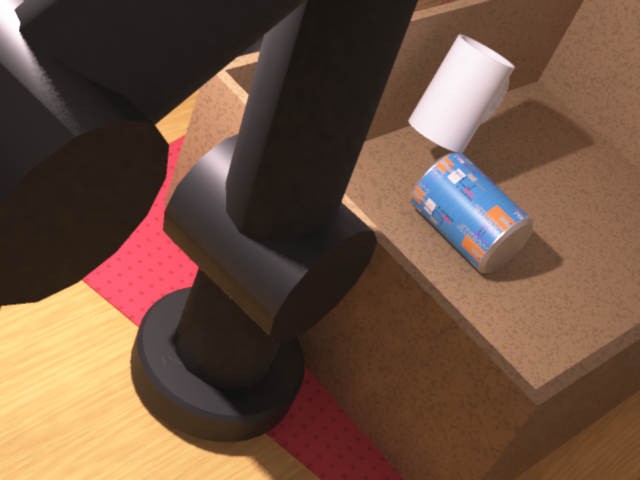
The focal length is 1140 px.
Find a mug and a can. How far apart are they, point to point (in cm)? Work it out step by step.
Mug: pixel (462, 94), depth ≈ 112.8 cm
Can: pixel (471, 212), depth ≈ 112.0 cm
Gap across the image ≈ 11.8 cm
Depth gap = 112.8 - 112.0 = 0.8 cm
Total distance = sqrt(gap across the image^2 + depth gap^2) = sqrt(11.8^2 + 0.8^2) = 11.8 cm
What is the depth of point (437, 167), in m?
1.143
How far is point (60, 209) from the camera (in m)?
0.500
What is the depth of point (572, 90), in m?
1.418
